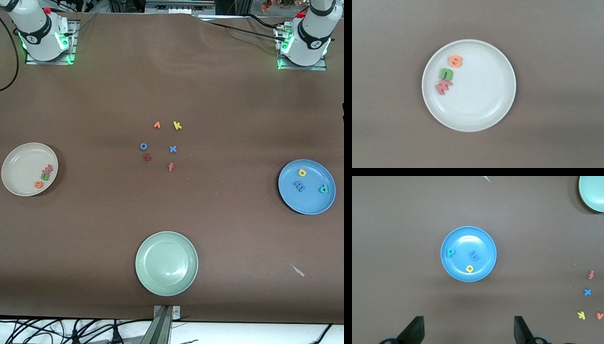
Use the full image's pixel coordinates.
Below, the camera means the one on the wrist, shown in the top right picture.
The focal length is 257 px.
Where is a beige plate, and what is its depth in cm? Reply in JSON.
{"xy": [478, 104], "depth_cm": 57.0}
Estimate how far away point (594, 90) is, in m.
0.56
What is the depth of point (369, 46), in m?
0.55
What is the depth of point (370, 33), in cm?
54.5
